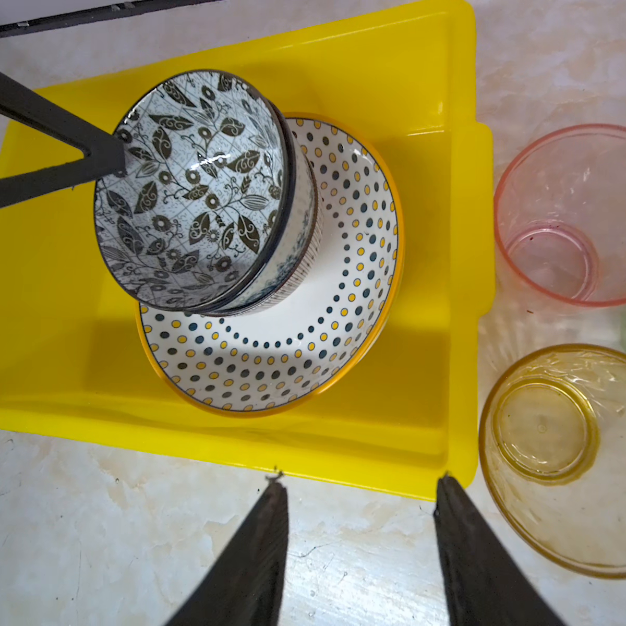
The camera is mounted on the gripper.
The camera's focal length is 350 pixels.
- Is the amber tumbler at 597,460's pixel x-coordinate greater than half the image width?
- Yes.
- For someone facing the lens head-on, which arm, right or left, would have to reach across their body to touch the black-and-white leaf bowl at 193,183?
- Left.
- If the right half of the photo were blacked out, could you still see the part of the black-and-white leaf bowl at 193,183?
- Yes.
- From the camera's view, which way, left or right, would the amber tumbler at 597,460 need to slide to meet the gripper?
- Left.
